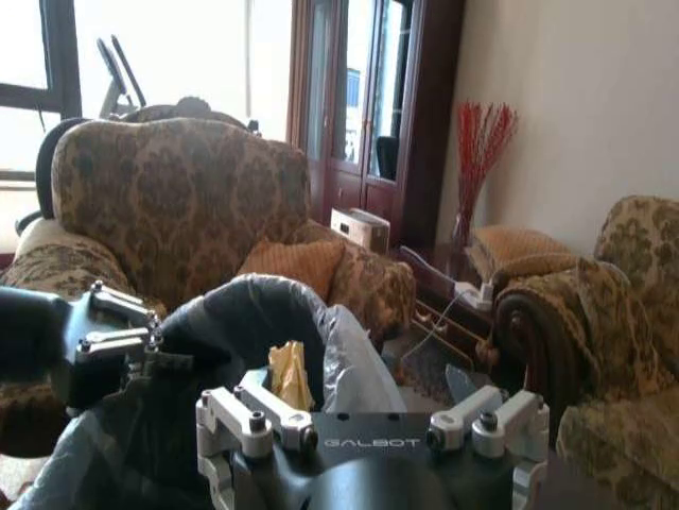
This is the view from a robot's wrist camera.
**Question:** What's the range from the camera to point (495,162)?
**Answer:** about 7.8 feet

**Question:** What's the range from the camera to point (479,274)?
**Answer:** about 6.4 feet

**Question:** What's the range from the camera to point (598,373)?
**Answer:** about 4.0 feet

**Question:** What's the range from the camera to point (67,85)?
**Answer:** about 8.6 feet

**Question:** What's the range from the camera to point (80,401)?
**Answer:** about 0.8 feet

**Question:** What's the range from the camera to point (57,234)?
**Answer:** about 3.7 feet

**Question:** Guess how far point (49,435) is from the lens.
**Answer:** about 2.3 feet

